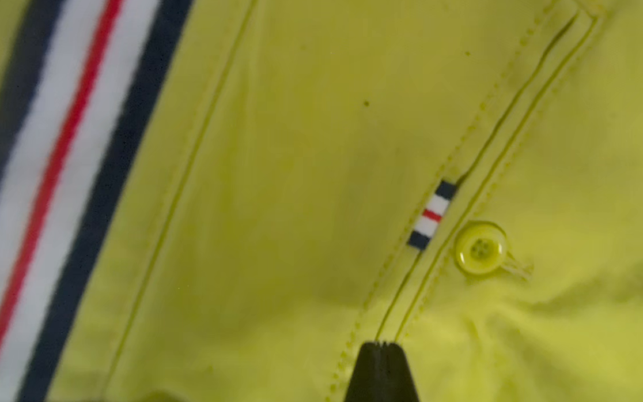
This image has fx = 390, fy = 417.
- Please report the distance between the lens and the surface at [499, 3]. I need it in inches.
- 3 in
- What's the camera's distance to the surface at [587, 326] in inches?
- 4 in
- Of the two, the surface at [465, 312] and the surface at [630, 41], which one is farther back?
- The surface at [465, 312]
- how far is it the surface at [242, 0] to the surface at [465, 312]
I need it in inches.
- 4 in
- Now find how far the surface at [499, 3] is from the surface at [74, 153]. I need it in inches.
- 4 in
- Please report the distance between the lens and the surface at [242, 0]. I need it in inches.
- 3 in
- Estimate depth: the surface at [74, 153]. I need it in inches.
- 3 in
